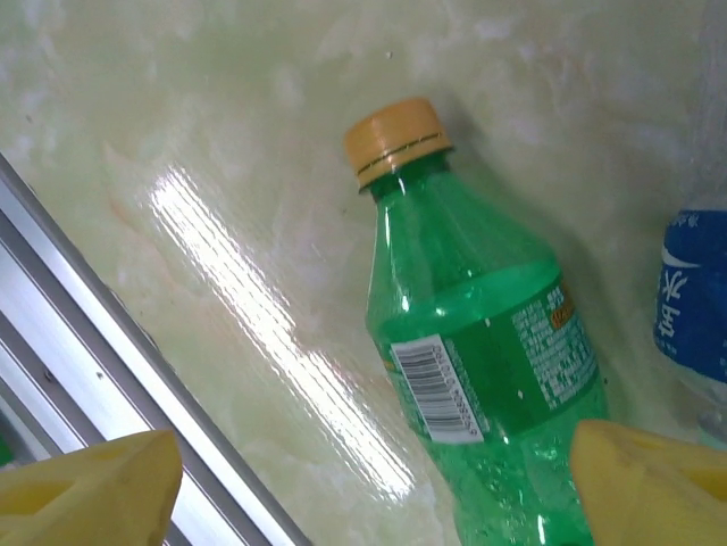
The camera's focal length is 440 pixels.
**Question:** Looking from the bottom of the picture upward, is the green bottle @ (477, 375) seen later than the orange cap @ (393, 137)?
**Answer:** No.

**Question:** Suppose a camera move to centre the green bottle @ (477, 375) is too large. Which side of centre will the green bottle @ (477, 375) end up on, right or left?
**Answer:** Left.

